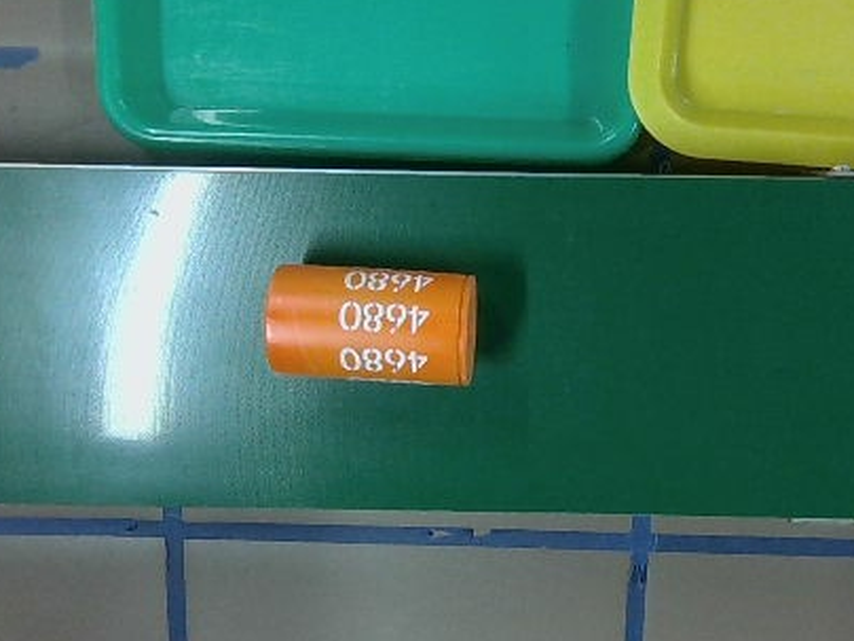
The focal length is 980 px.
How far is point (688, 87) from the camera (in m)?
0.465
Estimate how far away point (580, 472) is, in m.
0.433
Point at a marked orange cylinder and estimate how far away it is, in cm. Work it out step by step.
Position in the image: (337, 320)
Opposite edges: (264, 317), (473, 330)
Apparent span = √((473 - 264)² + (330 - 317)²) = 209 px
Physical span ≈ 8.4 cm
Distance from the camera = focal length · physical span / apparent span = 980 · 8.4 / 209 = 39.4 cm
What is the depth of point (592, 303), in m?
0.421
